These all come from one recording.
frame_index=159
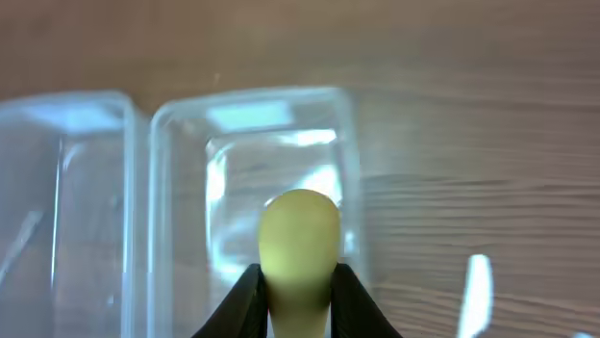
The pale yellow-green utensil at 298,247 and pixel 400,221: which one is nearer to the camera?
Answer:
pale yellow-green utensil at 298,247
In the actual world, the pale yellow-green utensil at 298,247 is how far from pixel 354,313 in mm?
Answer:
22
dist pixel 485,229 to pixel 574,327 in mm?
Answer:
120
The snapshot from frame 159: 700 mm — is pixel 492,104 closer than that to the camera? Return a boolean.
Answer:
True
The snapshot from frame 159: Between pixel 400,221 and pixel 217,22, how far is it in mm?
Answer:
340
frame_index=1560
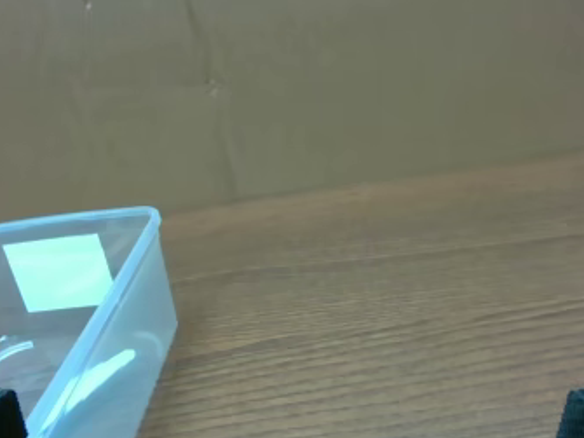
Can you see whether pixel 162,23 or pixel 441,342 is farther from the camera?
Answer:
pixel 162,23
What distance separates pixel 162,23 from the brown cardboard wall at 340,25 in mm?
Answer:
177
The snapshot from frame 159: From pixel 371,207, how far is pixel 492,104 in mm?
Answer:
178
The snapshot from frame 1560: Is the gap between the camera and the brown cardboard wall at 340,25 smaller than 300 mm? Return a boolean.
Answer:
False
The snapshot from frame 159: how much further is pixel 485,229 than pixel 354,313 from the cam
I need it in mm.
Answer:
269
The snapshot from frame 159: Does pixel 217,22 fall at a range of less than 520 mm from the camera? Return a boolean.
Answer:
True
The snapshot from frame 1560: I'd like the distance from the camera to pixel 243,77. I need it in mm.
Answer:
582
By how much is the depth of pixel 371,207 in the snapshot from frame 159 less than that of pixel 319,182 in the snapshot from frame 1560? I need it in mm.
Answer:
281
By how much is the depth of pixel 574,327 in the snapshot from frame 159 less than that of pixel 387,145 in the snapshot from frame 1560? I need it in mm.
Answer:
299
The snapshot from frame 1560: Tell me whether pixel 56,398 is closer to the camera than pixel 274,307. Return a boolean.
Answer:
True
